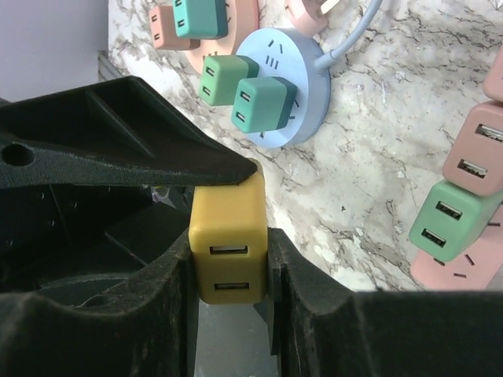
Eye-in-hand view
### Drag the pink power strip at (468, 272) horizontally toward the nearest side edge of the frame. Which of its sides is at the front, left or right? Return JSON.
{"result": "right"}

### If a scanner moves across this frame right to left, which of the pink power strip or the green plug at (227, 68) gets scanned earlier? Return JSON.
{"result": "the pink power strip"}

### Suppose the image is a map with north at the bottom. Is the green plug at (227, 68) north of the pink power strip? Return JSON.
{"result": "no"}

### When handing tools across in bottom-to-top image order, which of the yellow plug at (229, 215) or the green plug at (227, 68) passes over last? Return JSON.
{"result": "the green plug"}

